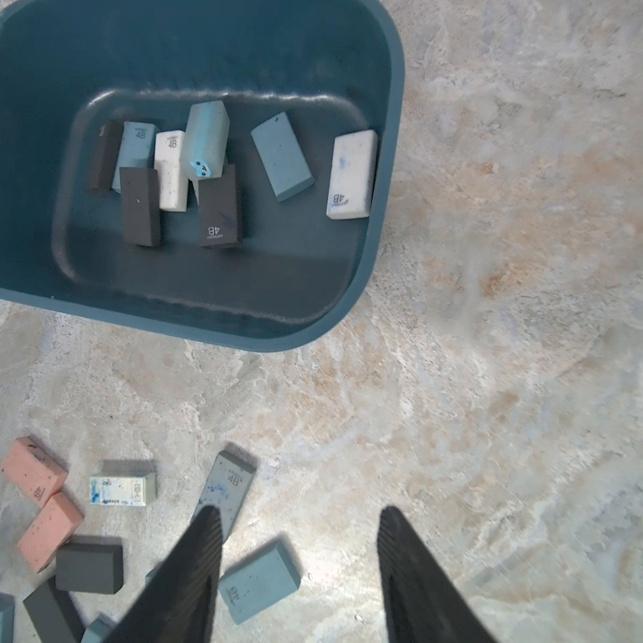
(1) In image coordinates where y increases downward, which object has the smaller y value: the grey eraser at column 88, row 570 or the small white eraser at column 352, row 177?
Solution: the small white eraser
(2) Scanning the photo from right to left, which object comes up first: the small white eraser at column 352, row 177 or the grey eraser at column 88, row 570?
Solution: the small white eraser
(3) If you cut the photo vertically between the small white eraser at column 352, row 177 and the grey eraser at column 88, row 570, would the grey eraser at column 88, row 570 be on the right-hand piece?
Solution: no
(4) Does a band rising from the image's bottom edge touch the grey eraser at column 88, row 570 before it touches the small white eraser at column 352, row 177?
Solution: yes
